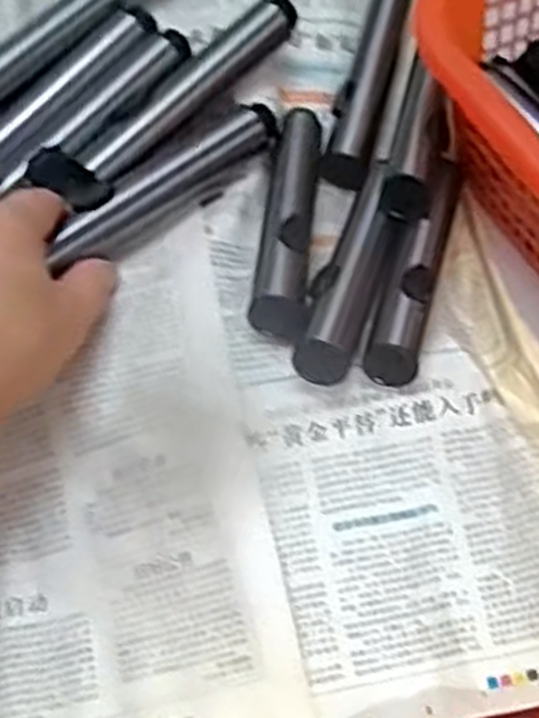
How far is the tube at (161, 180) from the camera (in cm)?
45.4
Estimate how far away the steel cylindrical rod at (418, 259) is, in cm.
43.3
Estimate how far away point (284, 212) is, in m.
0.436
